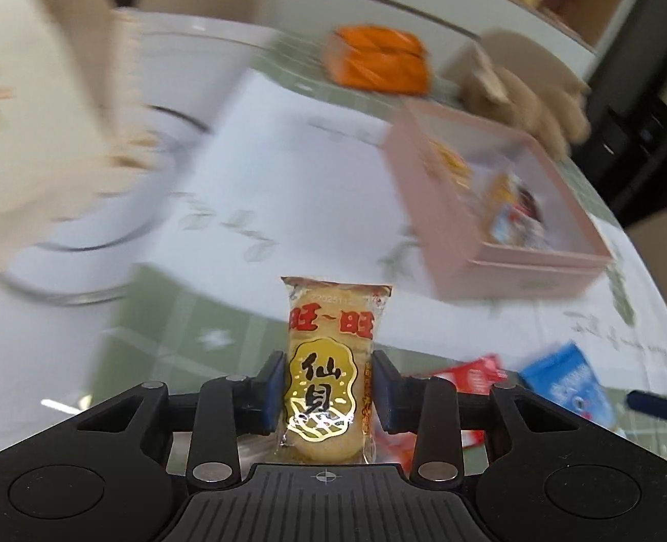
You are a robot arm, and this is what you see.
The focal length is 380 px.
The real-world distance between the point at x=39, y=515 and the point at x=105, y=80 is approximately 43.8 cm.
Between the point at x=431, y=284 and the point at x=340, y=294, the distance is 16.2 cm.
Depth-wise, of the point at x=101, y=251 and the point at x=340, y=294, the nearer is the point at x=340, y=294.
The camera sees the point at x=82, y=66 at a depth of 36.3 cm.
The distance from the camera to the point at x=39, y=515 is 3.9 cm.
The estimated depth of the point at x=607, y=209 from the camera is 53.4 cm.
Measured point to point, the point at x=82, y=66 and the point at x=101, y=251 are 32.4 cm apart.
